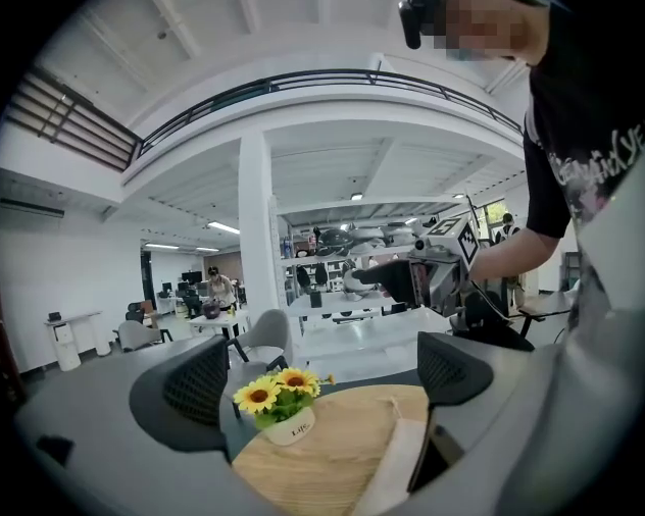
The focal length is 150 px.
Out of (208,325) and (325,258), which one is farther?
(208,325)

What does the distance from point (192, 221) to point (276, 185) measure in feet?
7.467

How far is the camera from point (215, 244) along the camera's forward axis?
4.458 m

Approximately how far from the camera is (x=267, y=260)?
1.116m

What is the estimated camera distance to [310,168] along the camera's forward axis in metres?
2.222

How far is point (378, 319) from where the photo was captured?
1753 millimetres

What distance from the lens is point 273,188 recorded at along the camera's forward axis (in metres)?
2.632

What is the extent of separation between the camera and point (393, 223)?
1.396 m

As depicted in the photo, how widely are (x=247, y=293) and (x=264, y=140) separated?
1.375 metres

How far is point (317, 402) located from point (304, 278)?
1484 millimetres

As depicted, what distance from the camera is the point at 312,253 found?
126.3cm

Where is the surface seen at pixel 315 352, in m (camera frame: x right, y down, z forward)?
(-0.062, 0.863, 1.277)

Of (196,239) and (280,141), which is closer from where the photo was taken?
(280,141)

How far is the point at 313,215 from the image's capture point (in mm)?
1472

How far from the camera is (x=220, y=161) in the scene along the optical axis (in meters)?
1.411

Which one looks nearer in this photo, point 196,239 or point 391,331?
point 391,331

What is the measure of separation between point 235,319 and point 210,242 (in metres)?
3.808

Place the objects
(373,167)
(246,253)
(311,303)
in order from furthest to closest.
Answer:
(373,167)
(311,303)
(246,253)

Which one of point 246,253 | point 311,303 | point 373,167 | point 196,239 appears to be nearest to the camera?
point 246,253

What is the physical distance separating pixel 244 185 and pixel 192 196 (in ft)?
6.982

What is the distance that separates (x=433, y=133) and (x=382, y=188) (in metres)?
1.814

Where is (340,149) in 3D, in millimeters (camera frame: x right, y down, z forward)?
(239, -1487, 1850)

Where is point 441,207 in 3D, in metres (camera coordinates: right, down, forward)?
(1.421, -0.612, 1.532)
